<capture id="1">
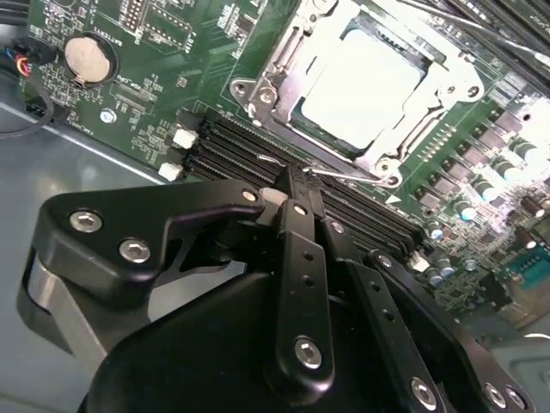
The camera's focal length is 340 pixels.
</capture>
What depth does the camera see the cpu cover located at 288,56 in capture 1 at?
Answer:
~5.8 in
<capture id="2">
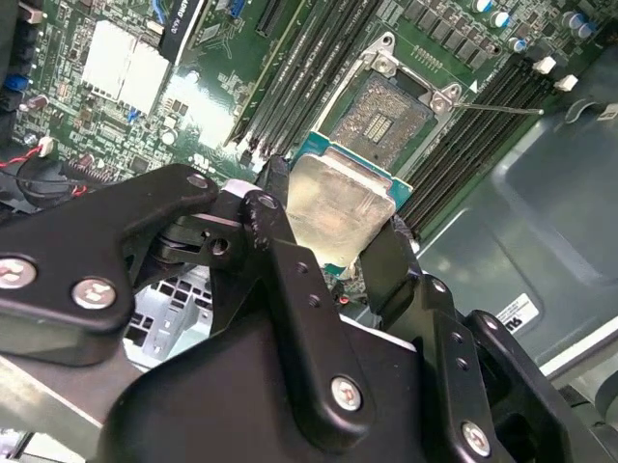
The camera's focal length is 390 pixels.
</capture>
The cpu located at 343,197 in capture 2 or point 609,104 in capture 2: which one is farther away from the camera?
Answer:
Point 609,104 in capture 2
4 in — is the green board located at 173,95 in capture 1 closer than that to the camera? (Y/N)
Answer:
N
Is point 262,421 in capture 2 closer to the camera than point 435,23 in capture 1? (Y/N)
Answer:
Y
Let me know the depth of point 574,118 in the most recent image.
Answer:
~9.3 in
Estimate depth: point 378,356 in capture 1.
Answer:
~2.8 in
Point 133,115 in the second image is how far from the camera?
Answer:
~10.1 in
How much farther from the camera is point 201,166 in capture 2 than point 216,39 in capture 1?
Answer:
5.1 in
